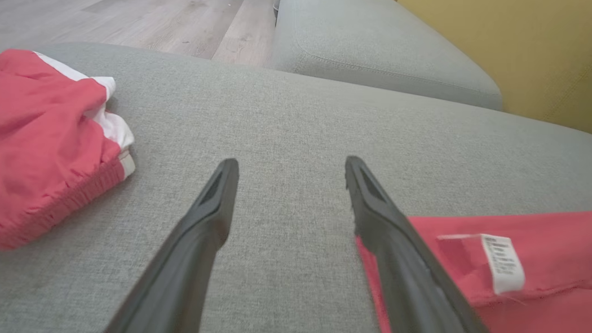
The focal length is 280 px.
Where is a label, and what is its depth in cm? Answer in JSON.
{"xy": [504, 263], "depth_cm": 17.9}
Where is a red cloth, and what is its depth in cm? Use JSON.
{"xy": [582, 250], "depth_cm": 18.4}
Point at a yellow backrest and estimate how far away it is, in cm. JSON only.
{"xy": [539, 7], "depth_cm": 66.5}
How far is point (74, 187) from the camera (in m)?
0.15
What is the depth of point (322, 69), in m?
0.61
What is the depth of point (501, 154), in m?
0.32
